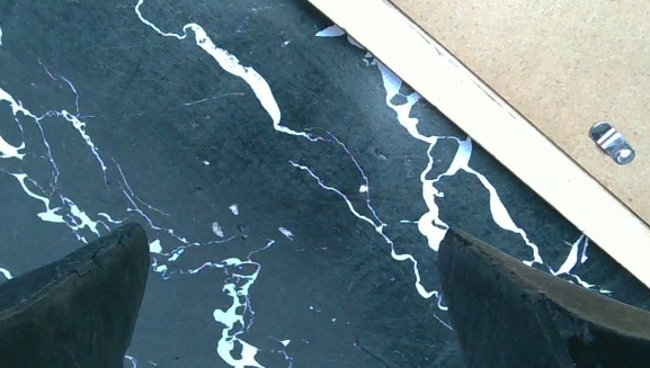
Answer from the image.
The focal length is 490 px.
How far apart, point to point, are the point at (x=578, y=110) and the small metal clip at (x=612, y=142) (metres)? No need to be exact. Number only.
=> 0.02
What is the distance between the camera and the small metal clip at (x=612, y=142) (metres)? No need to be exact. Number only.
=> 0.19
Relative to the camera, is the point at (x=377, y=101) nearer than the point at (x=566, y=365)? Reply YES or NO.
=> NO.
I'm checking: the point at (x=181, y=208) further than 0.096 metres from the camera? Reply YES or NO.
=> YES.
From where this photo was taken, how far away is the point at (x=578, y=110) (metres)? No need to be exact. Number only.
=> 0.19
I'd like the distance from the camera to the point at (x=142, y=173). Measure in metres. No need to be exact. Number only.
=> 0.19
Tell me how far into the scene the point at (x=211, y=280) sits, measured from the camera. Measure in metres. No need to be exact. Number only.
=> 0.21
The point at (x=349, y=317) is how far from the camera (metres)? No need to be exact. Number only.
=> 0.22
